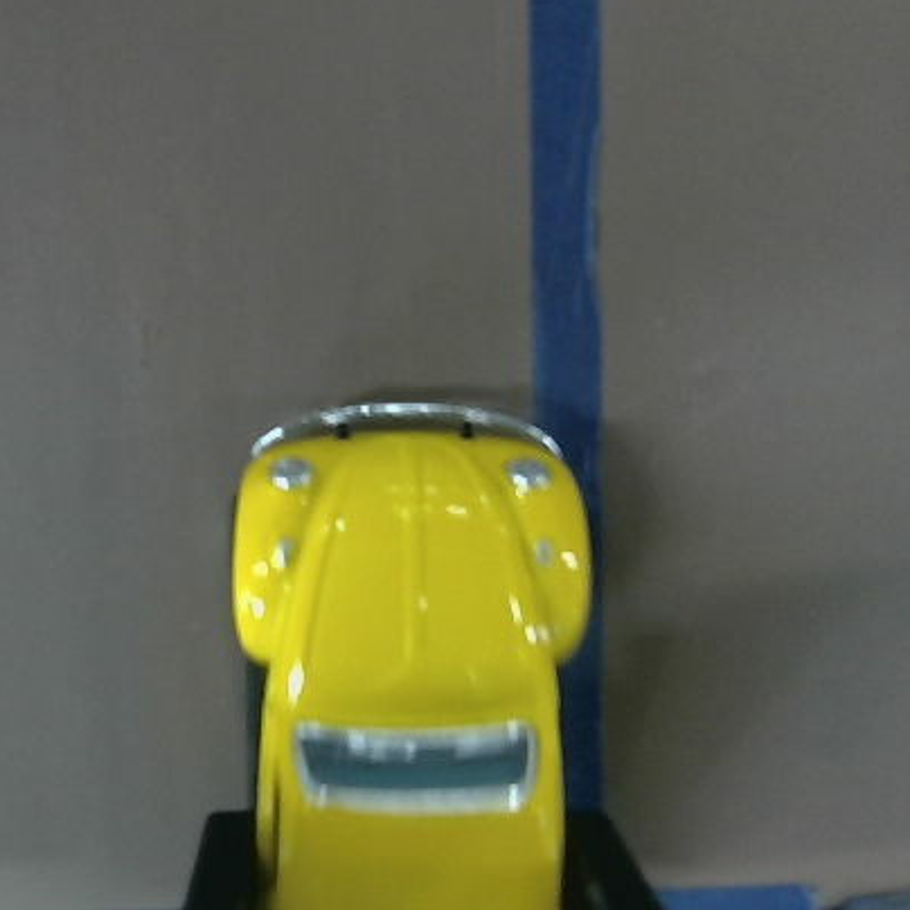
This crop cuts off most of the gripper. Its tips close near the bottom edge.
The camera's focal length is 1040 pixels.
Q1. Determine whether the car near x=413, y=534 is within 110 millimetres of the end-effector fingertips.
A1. yes

